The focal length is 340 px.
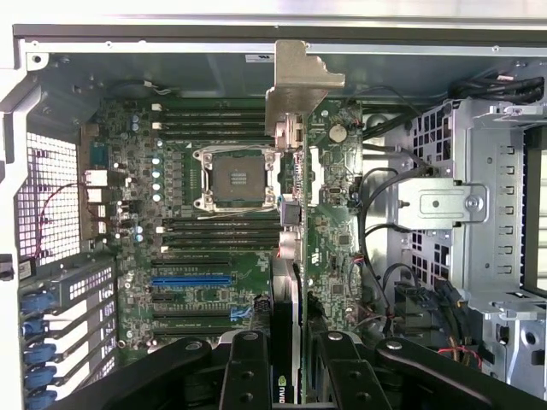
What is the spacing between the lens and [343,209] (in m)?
0.392

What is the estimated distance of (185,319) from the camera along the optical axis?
390mm

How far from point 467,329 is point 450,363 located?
274 mm

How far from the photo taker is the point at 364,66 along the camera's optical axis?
27.2 cm

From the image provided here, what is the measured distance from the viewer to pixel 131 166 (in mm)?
381

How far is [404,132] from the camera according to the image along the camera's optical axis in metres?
0.409

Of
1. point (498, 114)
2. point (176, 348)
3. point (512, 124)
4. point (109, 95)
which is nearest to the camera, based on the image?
point (176, 348)

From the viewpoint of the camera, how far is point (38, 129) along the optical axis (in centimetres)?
27.8

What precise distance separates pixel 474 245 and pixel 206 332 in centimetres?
30.1

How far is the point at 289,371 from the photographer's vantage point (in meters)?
0.128

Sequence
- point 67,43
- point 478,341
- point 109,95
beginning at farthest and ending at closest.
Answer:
point 109,95
point 478,341
point 67,43

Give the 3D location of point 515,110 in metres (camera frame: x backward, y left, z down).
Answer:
(-0.259, -0.189, -0.077)

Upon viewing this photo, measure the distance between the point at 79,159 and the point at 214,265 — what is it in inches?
7.16

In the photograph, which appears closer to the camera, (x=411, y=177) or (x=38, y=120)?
(x=38, y=120)

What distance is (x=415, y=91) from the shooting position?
0.359 meters

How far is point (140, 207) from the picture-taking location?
0.383 metres

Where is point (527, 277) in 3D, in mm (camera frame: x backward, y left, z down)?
(-320, -245, 66)

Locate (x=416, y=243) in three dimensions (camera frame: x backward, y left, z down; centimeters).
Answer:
(-39.3, -16.9, 4.1)

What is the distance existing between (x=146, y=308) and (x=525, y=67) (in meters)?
0.445

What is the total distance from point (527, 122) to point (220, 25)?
266 mm

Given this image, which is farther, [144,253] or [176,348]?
[144,253]

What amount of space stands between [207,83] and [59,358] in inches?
11.13
